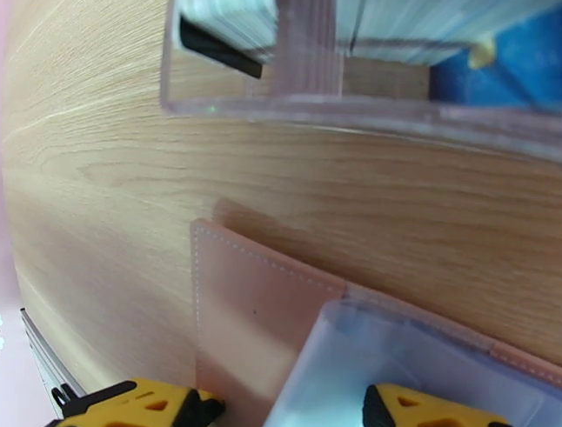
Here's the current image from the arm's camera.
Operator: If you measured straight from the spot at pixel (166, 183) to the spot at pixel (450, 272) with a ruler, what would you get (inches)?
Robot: I'd say 4.3in.
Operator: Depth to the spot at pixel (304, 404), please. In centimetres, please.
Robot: Looks like 10.8cm.
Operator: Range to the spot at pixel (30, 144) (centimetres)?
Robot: Looks like 27.0cm.
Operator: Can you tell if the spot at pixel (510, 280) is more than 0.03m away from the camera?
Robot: Yes
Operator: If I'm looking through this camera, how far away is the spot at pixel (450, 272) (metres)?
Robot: About 0.082m from the camera.
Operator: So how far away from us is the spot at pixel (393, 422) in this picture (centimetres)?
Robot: The spot at pixel (393, 422) sits about 6.7cm away.
